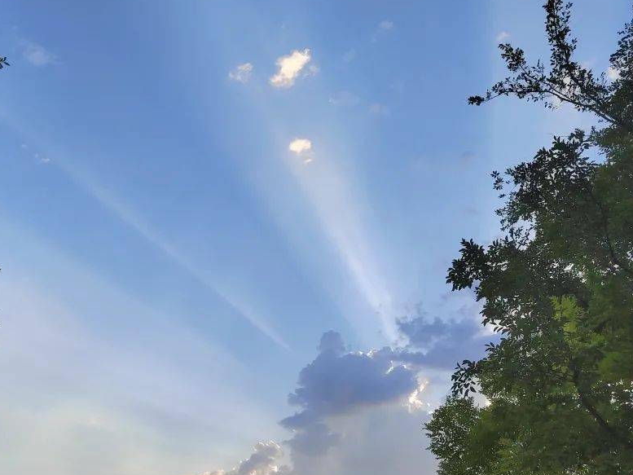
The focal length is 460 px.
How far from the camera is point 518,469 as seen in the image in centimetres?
1586

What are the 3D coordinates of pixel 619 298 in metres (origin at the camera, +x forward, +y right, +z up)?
(11.53, 7.53, -1.53)

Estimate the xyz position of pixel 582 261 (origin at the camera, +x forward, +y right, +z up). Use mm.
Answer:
(12944, 7392, -698)

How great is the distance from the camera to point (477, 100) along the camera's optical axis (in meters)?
16.4

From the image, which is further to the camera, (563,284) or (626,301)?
(563,284)

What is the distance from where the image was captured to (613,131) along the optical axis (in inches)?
628

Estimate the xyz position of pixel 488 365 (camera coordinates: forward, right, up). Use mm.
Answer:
(12830, 4794, -3582)

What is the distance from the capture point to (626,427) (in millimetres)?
10766

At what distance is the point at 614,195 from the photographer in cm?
1207

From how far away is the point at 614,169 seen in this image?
13654mm

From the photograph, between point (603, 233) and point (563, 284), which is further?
point (563, 284)

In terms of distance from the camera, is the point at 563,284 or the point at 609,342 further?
the point at 563,284

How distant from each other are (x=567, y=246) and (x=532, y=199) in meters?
1.91

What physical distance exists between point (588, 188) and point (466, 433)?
739 inches

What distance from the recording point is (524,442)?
47.3ft

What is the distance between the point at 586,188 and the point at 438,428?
20.0 metres

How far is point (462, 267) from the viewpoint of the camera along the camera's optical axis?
14.8 m

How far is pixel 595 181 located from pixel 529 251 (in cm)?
313

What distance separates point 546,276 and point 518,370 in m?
4.20

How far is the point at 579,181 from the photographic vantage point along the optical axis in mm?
13369

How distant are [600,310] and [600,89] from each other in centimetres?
819
